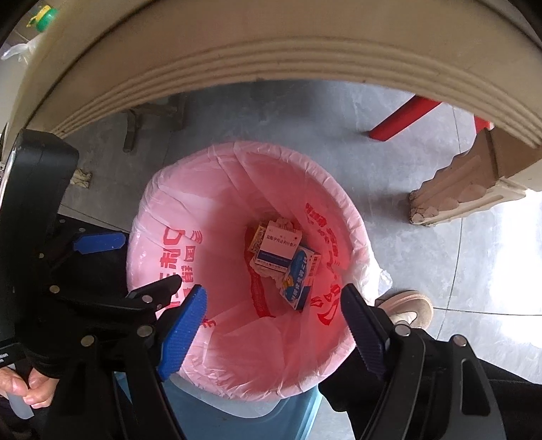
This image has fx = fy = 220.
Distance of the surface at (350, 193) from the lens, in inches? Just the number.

17.0

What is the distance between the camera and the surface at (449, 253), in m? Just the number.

0.353

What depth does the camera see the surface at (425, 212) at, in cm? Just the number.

31.1

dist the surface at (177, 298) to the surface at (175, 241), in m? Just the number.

0.078

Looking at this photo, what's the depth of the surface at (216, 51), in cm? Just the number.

9.1

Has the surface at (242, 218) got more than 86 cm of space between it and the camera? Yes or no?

No.

